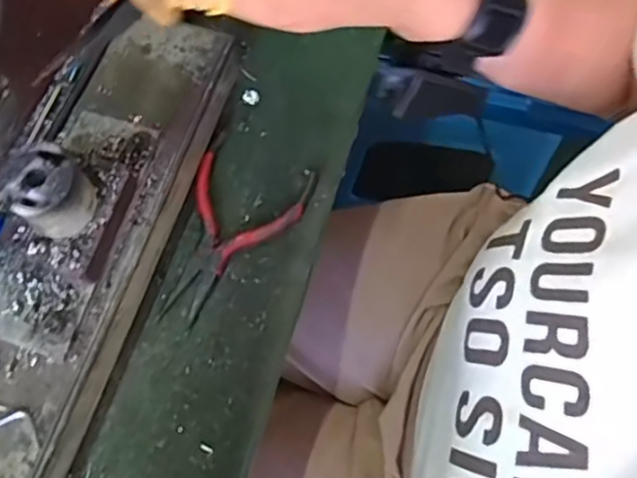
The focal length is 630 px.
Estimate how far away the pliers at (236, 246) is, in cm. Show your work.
Edges: (209, 148), (164, 316)
Actual span parallel to the image plane: about 10.6 cm
Apparent span = sqrt((209 - 164)^2 + (316 - 148)^2) = 174 px
Depth = focal length * actual span / apparent span = 630 * 10.6 / 174 = 38.4 cm
